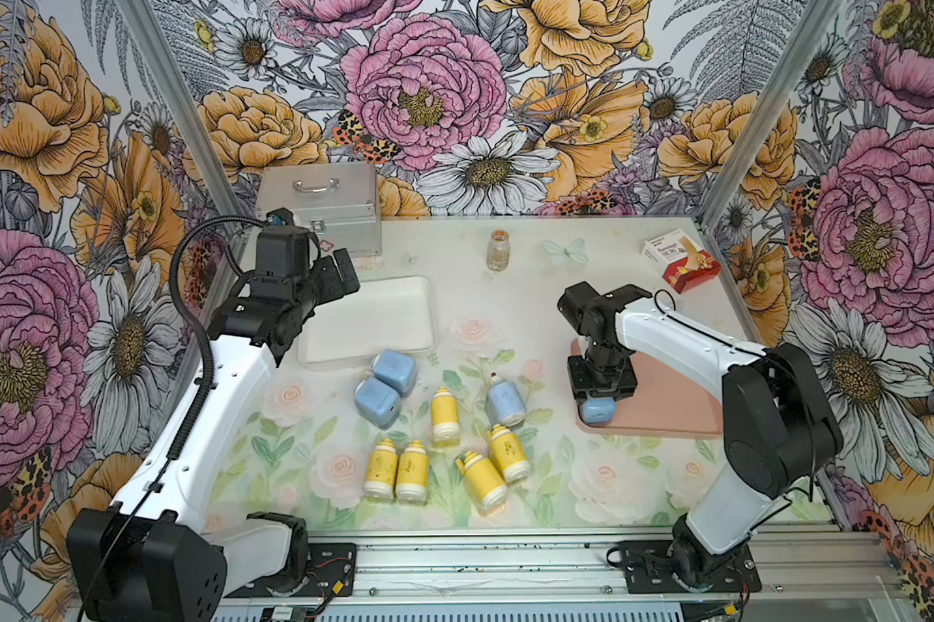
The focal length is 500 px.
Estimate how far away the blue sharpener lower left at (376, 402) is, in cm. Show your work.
Edges: (357, 382), (396, 421)
Actual size ≈ 9.7 cm
Size in the image = sqrt((396 - 357)^2 + (421 - 382)^2) = 55 px
Distance = focal length * actual size / size in the image = 500 * 9.7 / 55 = 88.2 cm
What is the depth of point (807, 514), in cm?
80.9
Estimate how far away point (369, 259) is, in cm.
115.3
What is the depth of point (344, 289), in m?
0.717
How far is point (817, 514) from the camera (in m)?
0.813
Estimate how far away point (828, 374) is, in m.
0.888
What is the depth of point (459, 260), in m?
1.158
